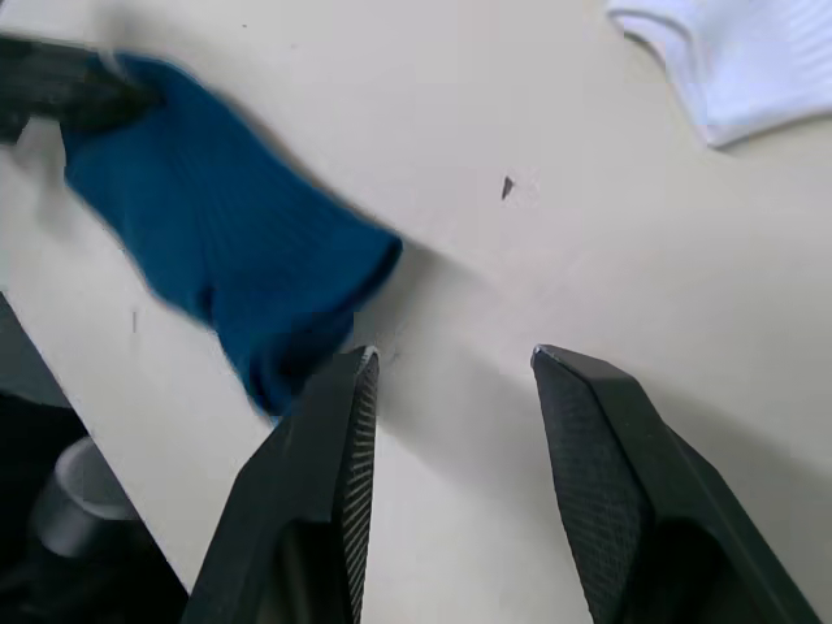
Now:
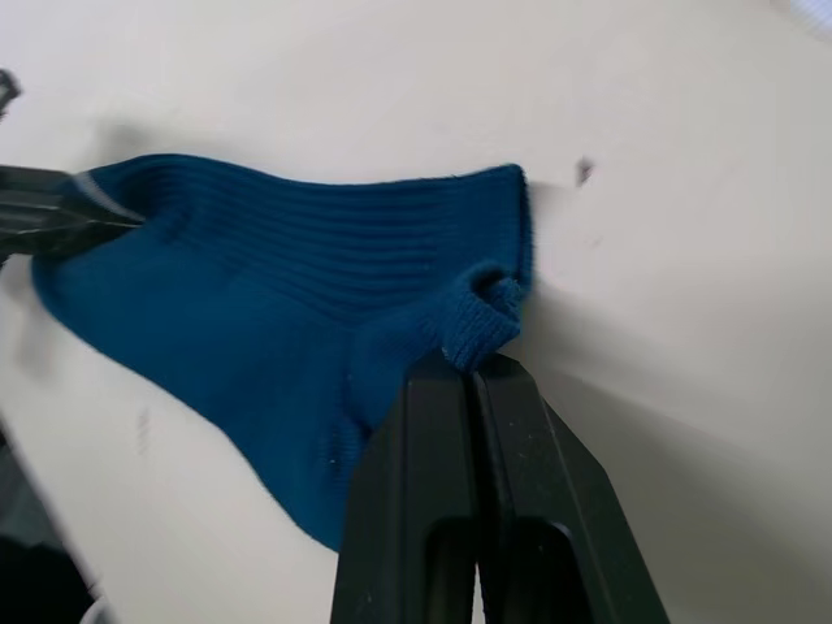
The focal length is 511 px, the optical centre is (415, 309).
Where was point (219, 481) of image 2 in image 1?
[201, 369]
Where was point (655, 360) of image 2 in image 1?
[525, 338]
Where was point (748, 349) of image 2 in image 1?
[583, 341]
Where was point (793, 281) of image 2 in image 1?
[623, 302]
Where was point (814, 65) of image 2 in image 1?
[682, 147]
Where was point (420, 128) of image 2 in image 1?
[398, 114]
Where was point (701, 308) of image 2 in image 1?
[562, 308]
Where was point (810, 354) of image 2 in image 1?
[617, 352]
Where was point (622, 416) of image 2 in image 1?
[494, 371]
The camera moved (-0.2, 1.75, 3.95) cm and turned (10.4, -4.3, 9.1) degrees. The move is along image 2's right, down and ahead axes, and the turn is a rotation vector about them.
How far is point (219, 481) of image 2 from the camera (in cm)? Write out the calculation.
In image 1: (201, 369)
Lens distortion: small
Corrected for the turn = (201, 369) rotated by (-10.4, 4.3, -9.1) degrees = (256, 494)
Parallax in x = 256 - 219 = 37 px
Pixels from centre = 256 - 415 = -159 px
Depth = (focal length * move right - pixels from centre * move ahead) / parallax = (511 * (-0.2) - (-159) * 3.95) / 37 = (-102.2 - (-628.05)) / 37 = 525.85 / 37 = 14.2 cm
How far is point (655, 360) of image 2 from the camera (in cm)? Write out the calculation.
In image 1: (525, 338)
Lens distortion: small
Corrected for the turn = (525, 338) rotated by (-10.4, 4.3, -9.1) degrees = (580, 412)
Parallax in x = 580 - 655 = -75 px
Pixels from centre = 580 - 415 = 165 px
Depth = (focal length * move right - pixels from centre * move ahead) / parallax = (511 * (-0.2) - 165 * 3.95) / (-75) = (-102.2 - 651.75) / (-75) = -753.95 / (-75) = 10.1 cm
